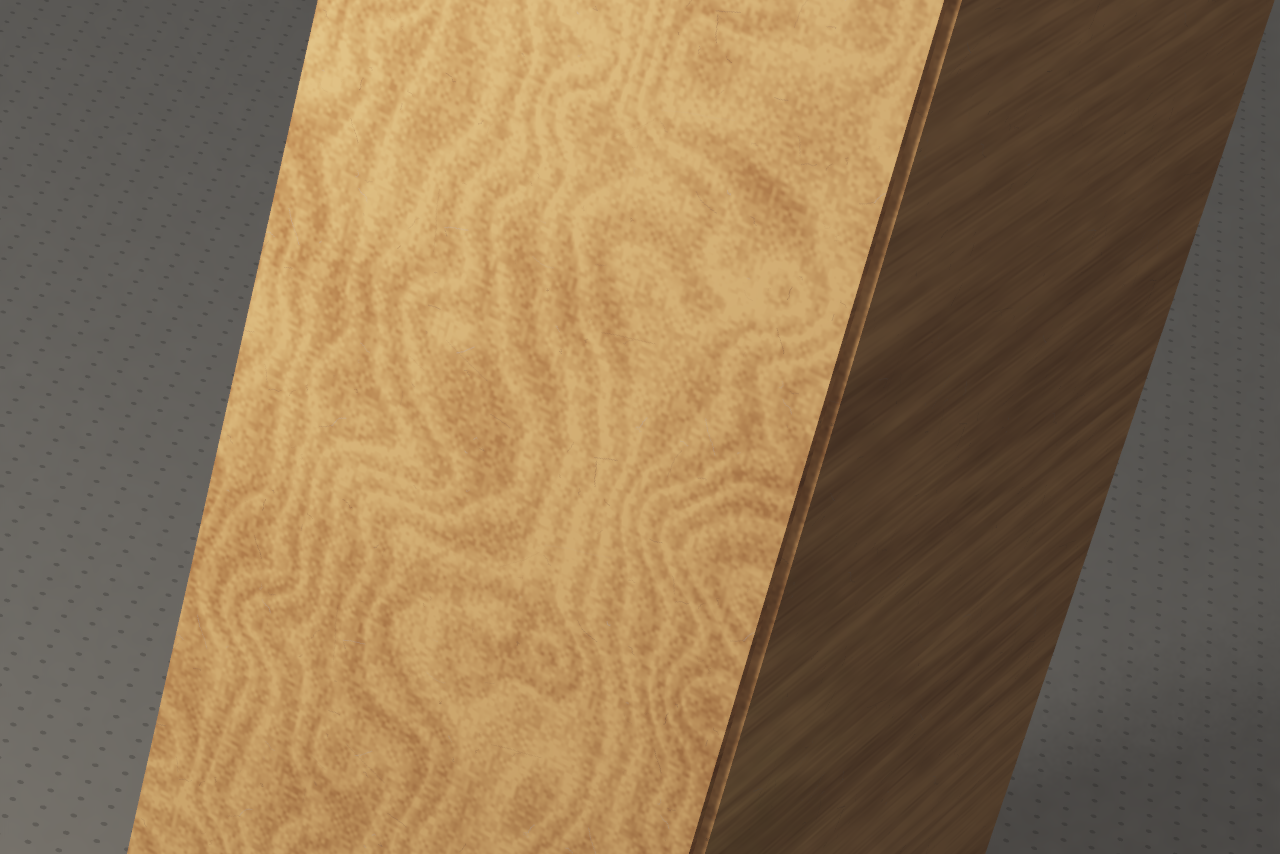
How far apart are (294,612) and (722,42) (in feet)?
0.814

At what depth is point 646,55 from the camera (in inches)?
48.39

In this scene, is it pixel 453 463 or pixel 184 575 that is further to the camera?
pixel 184 575

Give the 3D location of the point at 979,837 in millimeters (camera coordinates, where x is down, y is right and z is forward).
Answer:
(145, 120, 1591)

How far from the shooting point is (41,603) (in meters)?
1.847

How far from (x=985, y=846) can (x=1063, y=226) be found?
330mm

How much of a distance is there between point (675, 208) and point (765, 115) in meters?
0.042

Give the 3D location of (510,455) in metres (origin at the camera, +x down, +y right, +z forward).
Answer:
(0.008, -0.037, 1.297)

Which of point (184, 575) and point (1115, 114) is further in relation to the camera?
point (184, 575)

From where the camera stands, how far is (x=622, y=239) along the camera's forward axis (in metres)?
1.253

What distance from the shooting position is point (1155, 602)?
81.35 inches

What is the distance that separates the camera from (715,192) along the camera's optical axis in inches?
48.53

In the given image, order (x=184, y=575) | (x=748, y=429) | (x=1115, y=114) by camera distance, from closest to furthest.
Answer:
1. (x=748, y=429)
2. (x=1115, y=114)
3. (x=184, y=575)

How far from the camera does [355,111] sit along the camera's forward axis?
128.4 centimetres

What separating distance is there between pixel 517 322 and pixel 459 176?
1.76 inches

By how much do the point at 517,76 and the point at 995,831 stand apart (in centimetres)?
69.7

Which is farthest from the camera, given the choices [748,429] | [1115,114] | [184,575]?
[184,575]

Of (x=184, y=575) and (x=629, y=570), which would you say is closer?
(x=629, y=570)

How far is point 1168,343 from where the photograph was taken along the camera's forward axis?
90.45 inches

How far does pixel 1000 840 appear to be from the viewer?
6.120ft

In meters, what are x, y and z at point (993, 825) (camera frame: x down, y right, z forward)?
(0.142, 0.126, 1.602)

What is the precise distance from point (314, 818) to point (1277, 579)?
0.835 metres

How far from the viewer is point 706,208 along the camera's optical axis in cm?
123.6
